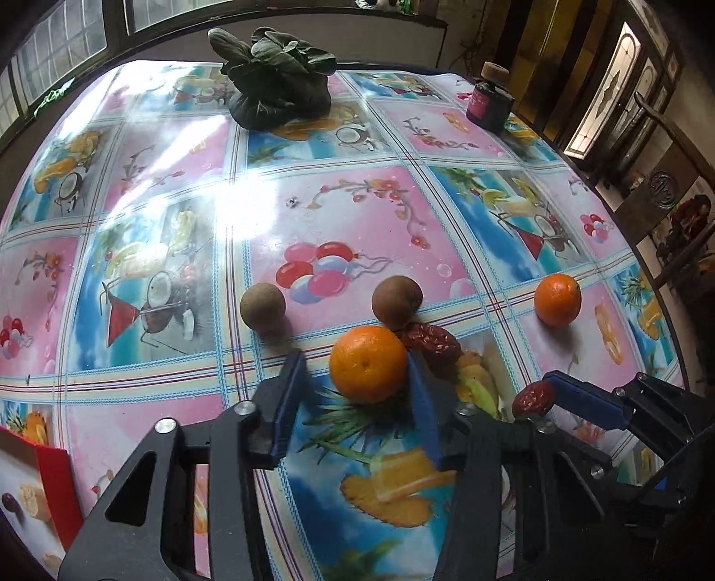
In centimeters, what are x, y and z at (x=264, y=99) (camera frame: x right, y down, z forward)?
(-9.2, -19.7, 22.1)

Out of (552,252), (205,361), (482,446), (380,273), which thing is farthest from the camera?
(552,252)

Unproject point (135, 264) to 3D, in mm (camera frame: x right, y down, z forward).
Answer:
(-150, -19, 144)

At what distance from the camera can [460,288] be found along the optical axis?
158 millimetres

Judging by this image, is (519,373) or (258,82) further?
(258,82)

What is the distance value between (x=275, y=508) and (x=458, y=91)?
0.551 meters

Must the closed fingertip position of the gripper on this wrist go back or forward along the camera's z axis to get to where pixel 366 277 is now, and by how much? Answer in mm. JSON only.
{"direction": "forward", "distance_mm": 24}

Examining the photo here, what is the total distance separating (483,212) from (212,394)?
0.727ft

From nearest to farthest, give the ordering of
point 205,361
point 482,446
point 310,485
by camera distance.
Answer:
point 482,446, point 310,485, point 205,361

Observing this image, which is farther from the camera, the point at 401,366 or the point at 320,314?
the point at 320,314

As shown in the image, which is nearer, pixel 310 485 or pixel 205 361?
pixel 310 485

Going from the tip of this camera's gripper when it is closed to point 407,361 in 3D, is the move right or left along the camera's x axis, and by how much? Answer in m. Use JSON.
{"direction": "right", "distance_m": 0.022}

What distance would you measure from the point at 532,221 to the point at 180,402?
11.24 inches

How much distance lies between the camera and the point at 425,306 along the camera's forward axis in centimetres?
15.0

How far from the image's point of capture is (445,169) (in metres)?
0.218

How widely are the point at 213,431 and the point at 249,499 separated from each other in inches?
1.01

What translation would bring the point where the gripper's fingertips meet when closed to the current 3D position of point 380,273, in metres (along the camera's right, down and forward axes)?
(0.016, -0.045, 0.026)

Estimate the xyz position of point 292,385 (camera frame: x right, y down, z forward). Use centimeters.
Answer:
(-2.2, 3.3, 9.2)

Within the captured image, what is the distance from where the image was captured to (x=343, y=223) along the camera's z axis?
17.3 cm

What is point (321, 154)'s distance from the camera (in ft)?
0.693

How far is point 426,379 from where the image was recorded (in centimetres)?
9.5

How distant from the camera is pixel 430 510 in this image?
0.098 metres

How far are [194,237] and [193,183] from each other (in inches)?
2.55

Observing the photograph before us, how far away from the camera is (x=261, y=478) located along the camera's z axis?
99mm

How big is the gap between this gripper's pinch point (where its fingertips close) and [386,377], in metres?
0.029

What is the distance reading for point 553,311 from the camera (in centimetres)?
13.6

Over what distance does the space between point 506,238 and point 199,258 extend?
21.4cm
